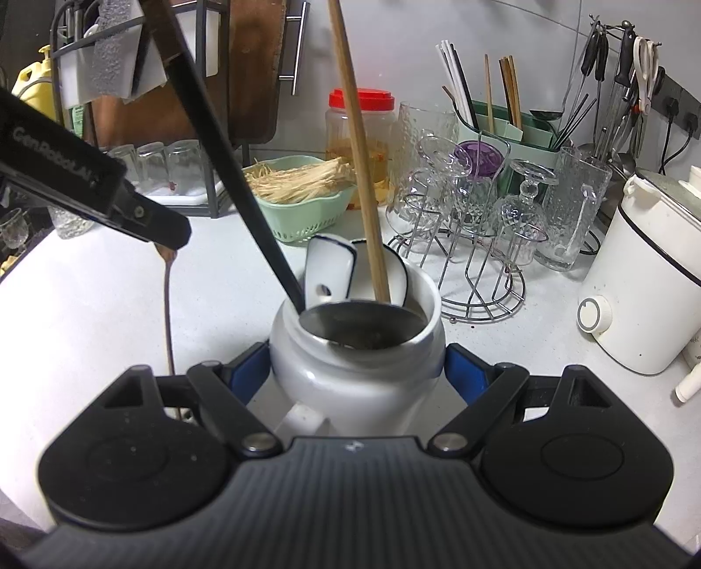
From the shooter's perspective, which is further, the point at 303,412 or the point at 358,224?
the point at 358,224

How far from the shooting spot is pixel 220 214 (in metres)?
0.425

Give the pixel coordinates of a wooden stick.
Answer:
[364,184]

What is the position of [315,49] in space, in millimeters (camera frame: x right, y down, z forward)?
(-60, -339, 415)

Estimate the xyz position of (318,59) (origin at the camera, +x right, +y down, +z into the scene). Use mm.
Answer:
(-55, -326, 425)

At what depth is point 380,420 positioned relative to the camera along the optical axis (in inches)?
4.20

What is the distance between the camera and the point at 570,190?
1.038ft

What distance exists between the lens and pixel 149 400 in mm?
63

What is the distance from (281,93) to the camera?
0.448 m

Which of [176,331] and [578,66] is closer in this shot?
[176,331]

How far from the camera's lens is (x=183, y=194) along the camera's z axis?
0.433 m

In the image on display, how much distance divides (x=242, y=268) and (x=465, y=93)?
344 millimetres

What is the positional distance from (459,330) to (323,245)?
20.7 cm

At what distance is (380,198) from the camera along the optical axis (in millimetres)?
474

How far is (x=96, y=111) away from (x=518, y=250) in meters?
0.701

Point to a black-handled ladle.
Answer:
(359,324)

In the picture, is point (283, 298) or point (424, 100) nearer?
point (283, 298)

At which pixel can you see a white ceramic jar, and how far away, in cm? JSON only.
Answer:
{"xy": [355, 385], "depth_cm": 10.2}

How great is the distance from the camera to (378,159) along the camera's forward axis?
0.437m

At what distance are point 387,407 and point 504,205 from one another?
0.297 m
